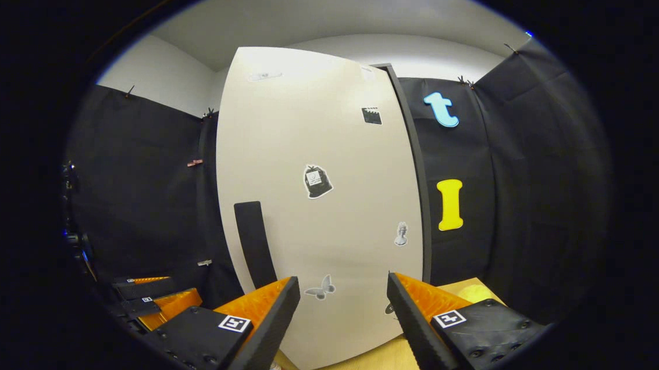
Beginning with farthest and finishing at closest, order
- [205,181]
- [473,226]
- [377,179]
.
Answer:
[205,181] > [473,226] > [377,179]

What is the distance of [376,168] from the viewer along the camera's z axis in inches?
11.89

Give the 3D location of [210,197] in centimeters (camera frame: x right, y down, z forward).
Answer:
(-63.6, 6.6, 85.3)

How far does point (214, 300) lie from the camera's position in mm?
754

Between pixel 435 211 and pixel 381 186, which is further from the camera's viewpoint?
pixel 435 211

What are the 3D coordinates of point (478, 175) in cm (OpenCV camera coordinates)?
(77.3, -6.6, 74.2)

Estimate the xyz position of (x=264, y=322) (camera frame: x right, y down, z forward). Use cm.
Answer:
(-3.6, 8.2, 6.9)

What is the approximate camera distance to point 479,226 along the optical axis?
0.727m

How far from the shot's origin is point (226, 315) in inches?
2.60

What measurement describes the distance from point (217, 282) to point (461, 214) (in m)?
1.388

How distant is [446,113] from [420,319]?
1.062 meters

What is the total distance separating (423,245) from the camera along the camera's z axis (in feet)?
1.075

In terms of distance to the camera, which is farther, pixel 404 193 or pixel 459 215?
pixel 459 215

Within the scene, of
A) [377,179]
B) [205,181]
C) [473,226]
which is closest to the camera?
[377,179]

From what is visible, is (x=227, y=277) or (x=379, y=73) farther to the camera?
(x=227, y=277)

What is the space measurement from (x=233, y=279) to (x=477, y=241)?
1.349 metres

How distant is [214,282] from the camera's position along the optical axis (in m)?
0.775

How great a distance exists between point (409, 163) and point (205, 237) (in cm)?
102.0

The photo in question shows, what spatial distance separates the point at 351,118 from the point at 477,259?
1061 millimetres

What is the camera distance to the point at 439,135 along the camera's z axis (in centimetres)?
79.9

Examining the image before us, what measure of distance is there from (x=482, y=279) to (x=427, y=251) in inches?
36.12

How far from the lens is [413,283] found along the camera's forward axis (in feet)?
0.353

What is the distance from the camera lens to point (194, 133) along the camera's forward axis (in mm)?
887
